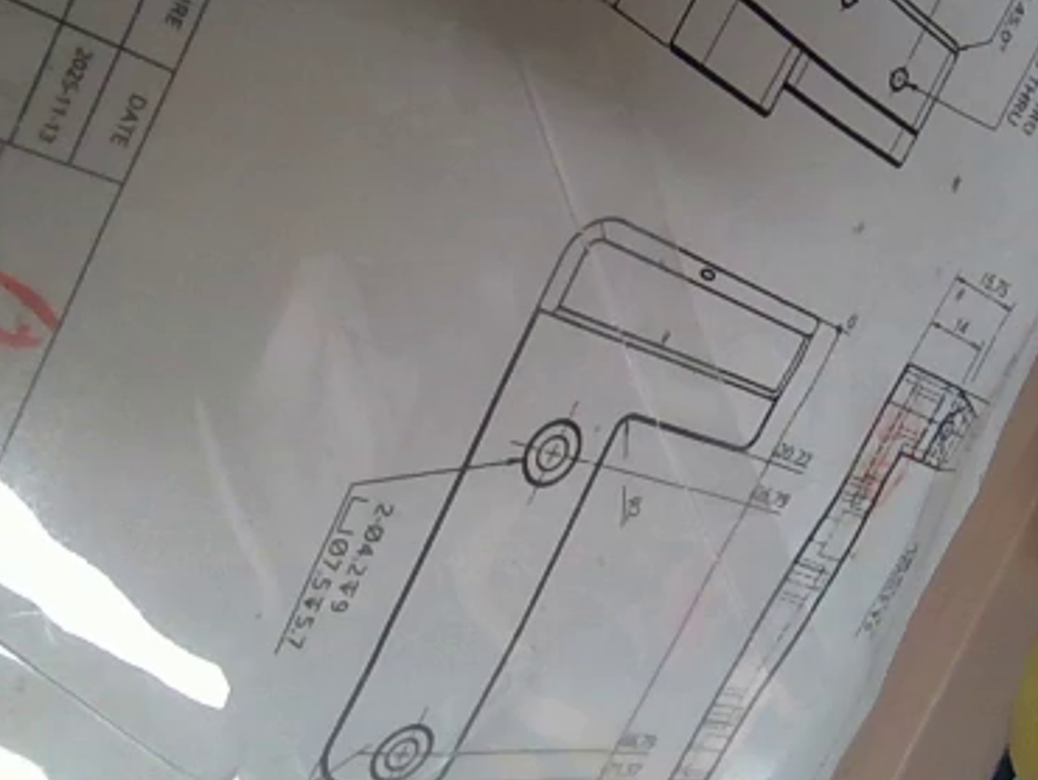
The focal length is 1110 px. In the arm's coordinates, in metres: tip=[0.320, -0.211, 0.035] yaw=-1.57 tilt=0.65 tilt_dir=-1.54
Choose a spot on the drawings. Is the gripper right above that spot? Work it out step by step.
Drawings: at (427, 161)
Going straight down, the gripper lands at: (347, 541)
Gap right in the image: about 0.010 m
Gap up in the image: about 0.038 m
Image right, in the arm's axes = (cos(yaw), sin(yaw)) = (cos(-1.57), sin(-1.57)) = (0.001, -1.000)
Image up, in the arm's axes = (-sin(yaw), cos(yaw)) = (1.000, 0.001)
Move = gap right * image right + gap up * image up = 0.010 * (0.001, -1.000) + 0.038 * (1.000, 0.001) = (0.038, -0.010) m
New position = tip + move = (0.320, -0.211) + (0.038, -0.010) = (0.358, -0.221) m
Length of the move = sqrt(0.038^2 + (-0.010)^2) = 0.039 m
Lined up (within 0.02 m)? 0.039 >= 0.02, so no
